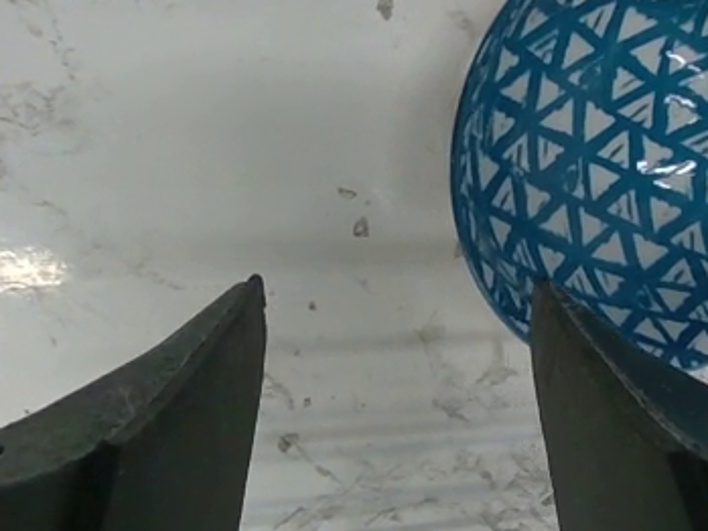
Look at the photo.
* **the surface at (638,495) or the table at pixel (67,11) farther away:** the table at pixel (67,11)
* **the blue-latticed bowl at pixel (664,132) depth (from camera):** 0.226 m
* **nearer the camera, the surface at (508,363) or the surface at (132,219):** the surface at (132,219)
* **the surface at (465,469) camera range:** 0.269 m
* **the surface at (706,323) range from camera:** 0.216 m
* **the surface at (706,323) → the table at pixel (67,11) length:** 0.188 m
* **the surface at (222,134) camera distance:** 0.216 m
